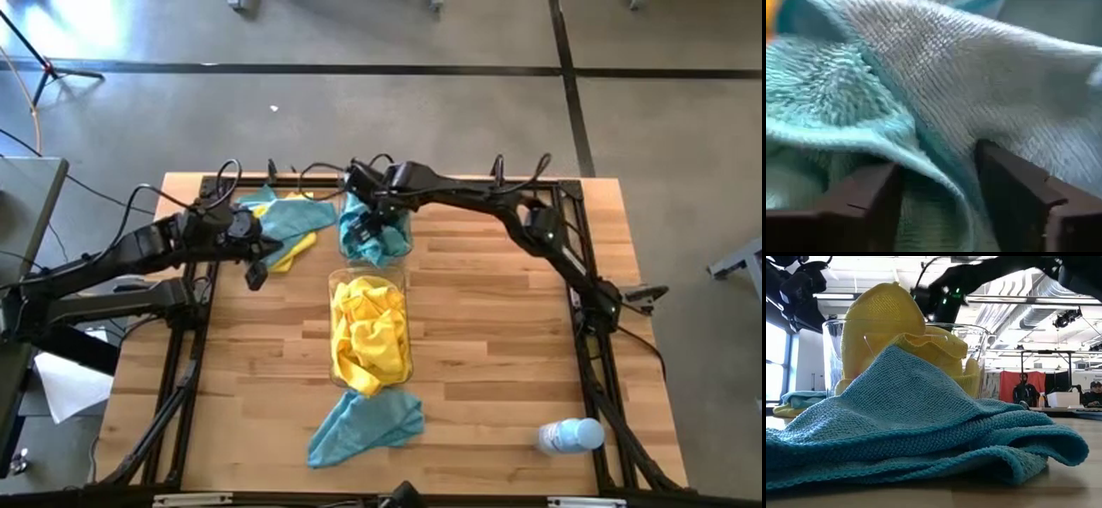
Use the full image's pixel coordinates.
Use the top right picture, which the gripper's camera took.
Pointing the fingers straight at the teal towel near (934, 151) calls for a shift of five millimetres to the left and six millimetres up.
